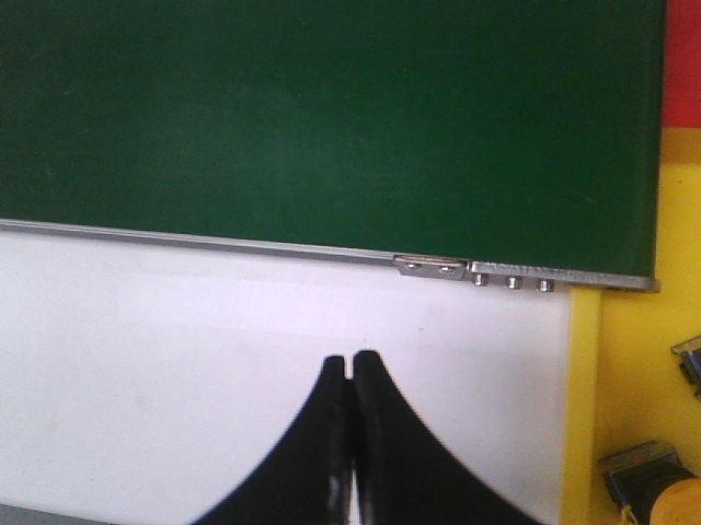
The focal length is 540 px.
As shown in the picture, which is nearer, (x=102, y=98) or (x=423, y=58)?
(x=423, y=58)

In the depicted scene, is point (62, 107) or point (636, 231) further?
point (62, 107)

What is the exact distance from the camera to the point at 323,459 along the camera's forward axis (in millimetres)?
74

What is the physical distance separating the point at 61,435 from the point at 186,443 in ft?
0.262

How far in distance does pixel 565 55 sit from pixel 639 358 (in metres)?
0.161

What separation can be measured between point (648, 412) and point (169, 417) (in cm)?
26.6

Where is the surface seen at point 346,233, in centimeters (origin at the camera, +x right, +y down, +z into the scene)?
(0.0, -0.8, 24.9)

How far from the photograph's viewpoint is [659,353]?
0.940 feet

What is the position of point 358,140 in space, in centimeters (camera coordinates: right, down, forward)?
(0.6, -5.2, 25.5)

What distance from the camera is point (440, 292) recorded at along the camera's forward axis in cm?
30.9

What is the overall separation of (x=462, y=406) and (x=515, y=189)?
0.128 meters

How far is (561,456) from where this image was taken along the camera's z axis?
0.290 meters

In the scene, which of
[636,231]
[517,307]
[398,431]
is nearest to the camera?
[398,431]

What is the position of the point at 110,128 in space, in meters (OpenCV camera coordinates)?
(-0.119, -0.061, 0.273)

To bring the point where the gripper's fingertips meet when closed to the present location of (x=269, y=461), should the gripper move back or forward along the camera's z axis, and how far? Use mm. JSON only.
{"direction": "back", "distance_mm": 42}

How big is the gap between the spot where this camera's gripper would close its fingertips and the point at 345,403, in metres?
0.027

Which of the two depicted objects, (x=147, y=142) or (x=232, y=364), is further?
(x=232, y=364)

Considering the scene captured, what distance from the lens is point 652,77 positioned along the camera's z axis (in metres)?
0.241

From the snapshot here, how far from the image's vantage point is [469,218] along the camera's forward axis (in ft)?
0.797

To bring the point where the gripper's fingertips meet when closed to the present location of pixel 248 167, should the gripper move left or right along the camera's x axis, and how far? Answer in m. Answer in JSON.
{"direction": "left", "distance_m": 0.051}

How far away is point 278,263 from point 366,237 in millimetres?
94

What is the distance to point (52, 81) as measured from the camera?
281 mm

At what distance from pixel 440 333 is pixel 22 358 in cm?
26.0

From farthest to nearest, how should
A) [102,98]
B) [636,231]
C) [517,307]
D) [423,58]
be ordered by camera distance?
[517,307], [102,98], [423,58], [636,231]

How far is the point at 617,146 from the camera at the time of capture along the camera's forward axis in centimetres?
23.8

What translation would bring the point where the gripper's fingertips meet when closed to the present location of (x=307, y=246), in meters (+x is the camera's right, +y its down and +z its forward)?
(-0.021, -0.033, 0.135)

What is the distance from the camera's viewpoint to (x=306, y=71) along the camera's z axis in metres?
0.262
